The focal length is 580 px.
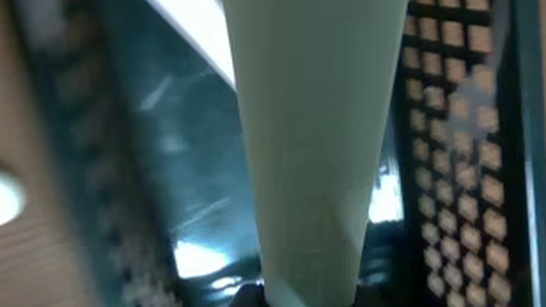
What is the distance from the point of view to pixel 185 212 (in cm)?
23.1

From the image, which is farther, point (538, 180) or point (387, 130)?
point (387, 130)

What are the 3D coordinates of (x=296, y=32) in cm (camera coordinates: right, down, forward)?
(0.3, -1.4, 6.6)

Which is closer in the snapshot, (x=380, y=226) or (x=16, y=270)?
(x=16, y=270)

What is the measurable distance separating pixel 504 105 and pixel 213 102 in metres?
0.105

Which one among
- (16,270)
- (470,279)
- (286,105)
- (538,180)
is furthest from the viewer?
(16,270)

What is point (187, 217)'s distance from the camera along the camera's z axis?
23.2cm

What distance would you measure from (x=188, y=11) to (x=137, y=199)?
6.9 centimetres

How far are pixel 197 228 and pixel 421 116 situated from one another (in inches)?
3.85

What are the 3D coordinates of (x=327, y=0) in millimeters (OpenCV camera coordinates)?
(6, -17, 64)

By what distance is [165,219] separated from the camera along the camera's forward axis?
0.230 m

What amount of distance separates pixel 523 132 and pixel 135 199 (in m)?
0.129

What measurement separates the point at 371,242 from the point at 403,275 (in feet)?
0.082

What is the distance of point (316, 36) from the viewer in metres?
0.066

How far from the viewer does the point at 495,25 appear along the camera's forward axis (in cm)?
15.6

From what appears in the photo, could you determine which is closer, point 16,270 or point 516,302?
point 516,302

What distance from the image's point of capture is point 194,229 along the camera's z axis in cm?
23.4

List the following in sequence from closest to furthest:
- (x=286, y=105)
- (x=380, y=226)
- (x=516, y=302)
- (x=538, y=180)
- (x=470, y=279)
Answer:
(x=286, y=105)
(x=538, y=180)
(x=516, y=302)
(x=470, y=279)
(x=380, y=226)

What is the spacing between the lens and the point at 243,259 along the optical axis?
0.241 m

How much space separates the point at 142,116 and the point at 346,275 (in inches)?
5.80

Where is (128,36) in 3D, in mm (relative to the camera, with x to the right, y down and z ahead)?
(-51, -42, 206)

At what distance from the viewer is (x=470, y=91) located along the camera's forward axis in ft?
0.580

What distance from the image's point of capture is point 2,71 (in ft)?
0.678
